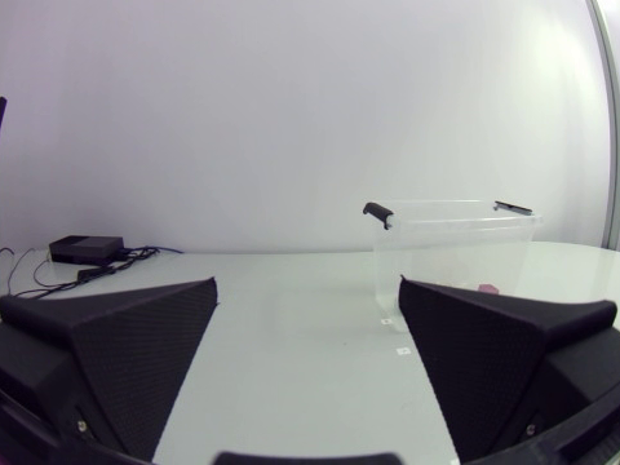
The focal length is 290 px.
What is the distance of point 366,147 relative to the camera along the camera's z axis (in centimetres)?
76.0

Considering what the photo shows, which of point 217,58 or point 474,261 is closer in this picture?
point 474,261

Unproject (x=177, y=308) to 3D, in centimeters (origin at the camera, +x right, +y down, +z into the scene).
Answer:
(-3.8, 2.2, 7.6)

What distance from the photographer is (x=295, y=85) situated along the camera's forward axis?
704 millimetres

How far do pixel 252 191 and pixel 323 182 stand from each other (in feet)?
0.635

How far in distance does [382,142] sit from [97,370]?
0.804m

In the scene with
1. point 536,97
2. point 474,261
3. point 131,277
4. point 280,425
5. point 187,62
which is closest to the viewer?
point 280,425

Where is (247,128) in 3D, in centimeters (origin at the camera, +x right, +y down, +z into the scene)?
(-16.7, -27.4, 72.9)

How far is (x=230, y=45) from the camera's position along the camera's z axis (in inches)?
25.98

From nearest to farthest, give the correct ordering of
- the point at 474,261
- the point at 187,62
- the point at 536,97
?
the point at 474,261 < the point at 187,62 < the point at 536,97

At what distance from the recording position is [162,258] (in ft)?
2.443

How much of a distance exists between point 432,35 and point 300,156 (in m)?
0.553

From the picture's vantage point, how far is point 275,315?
18.89 inches

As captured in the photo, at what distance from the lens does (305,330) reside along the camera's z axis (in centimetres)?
43.7

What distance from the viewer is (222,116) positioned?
28.18 inches

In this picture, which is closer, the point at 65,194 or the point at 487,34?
the point at 487,34

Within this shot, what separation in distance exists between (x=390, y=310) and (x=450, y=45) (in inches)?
30.76

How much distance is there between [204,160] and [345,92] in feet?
1.395

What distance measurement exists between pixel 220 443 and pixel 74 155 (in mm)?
952

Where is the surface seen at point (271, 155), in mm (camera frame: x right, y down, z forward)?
(-101, -203, 753)

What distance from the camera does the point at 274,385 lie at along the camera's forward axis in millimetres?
313

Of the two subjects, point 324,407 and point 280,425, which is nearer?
point 280,425

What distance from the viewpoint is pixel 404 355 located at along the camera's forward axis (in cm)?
36.0
